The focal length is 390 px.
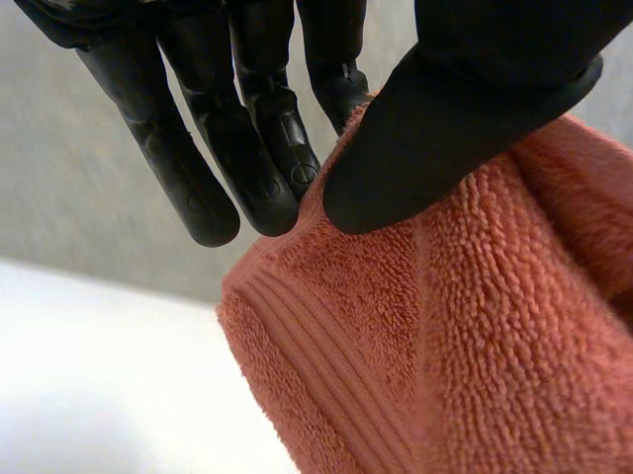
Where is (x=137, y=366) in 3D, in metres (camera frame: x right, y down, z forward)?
(-0.191, 0.135, 0.411)

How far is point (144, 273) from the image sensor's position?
612 mm

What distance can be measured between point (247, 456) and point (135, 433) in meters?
0.097

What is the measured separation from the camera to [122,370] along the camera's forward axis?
1.292 ft

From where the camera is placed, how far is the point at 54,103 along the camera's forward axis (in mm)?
536

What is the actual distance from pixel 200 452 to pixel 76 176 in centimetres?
43.9

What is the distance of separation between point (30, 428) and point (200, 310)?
325 mm

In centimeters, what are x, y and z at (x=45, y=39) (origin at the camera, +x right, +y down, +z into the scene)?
(-36.7, -27.1, 52.0)

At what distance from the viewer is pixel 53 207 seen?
55.9cm

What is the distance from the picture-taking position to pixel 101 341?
43.3cm

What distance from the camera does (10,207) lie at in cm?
54.4

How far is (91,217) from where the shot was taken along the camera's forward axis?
57.6 cm

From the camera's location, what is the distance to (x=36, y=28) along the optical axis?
1.689 ft

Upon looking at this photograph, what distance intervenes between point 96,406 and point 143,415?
0.040 metres

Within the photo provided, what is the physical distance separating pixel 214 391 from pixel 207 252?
271 mm

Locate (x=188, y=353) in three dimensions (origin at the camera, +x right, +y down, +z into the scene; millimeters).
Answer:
(-158, 138, 474)

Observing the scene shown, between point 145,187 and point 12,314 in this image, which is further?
point 145,187

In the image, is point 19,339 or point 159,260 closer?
point 19,339

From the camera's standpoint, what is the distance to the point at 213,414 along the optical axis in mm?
379

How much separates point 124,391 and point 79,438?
0.070m

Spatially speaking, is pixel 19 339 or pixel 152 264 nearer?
pixel 19 339
